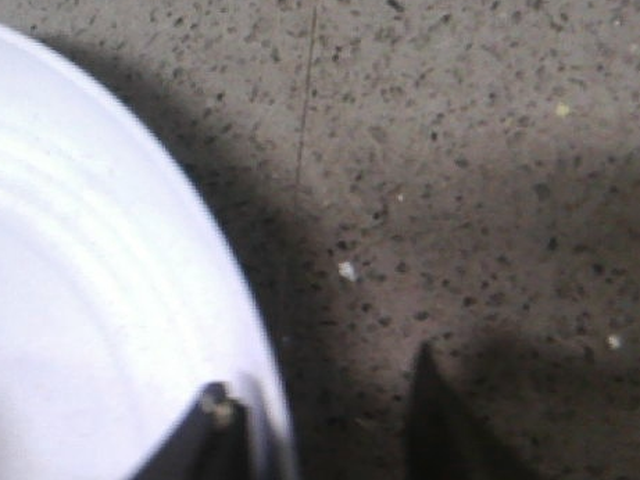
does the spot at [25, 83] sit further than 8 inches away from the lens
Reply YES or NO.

NO.

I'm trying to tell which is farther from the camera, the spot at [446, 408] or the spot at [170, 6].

The spot at [170, 6].

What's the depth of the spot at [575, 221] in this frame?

5.5 inches.

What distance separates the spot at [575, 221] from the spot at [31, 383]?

4.8 inches.

